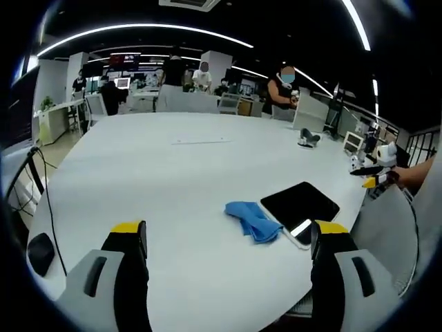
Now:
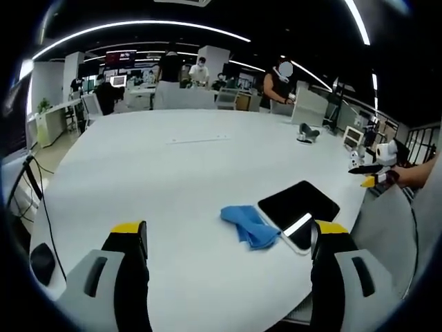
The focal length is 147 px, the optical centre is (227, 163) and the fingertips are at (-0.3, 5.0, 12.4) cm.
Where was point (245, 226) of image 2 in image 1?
[249, 221]
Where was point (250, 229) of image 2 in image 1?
[254, 223]
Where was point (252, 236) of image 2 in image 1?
[256, 230]
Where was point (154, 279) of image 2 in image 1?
[154, 277]
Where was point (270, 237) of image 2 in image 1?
[273, 231]
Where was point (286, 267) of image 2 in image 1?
[288, 263]
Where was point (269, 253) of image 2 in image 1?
[272, 247]
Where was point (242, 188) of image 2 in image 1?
[244, 187]
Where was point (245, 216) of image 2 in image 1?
[249, 210]
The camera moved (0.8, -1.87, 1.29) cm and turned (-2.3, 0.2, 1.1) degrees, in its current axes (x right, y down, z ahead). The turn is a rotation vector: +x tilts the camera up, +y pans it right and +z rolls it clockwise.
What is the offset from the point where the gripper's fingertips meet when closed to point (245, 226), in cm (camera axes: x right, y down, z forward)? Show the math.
In image 1: (249, 221)
Lens distortion: too large to triangulate
Depth by eye ~ 24.7 cm
Right of the camera ~ 3.3 cm
Down from the camera ~ 11.6 cm
Offset = (right, down, depth) - fingertips = (3.3, 11.6, 24.7) - (-0.3, 5.0, 12.4) = (3.6, 6.6, 12.3) cm
If I closed now, would that point be between the fingertips? no
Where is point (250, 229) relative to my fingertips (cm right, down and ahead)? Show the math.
In image 1: (254, 223)
Lens distortion: too large to triangulate
Depth by eye ~ 24.2 cm
Right of the camera ~ 4.2 cm
Down from the camera ~ 11.9 cm
Offset = (right, down, depth) - fingertips = (4.2, 11.9, 24.2) - (-0.3, 5.0, 12.4) = (4.5, 6.9, 11.8) cm
If I closed now, would that point be between the fingertips? no
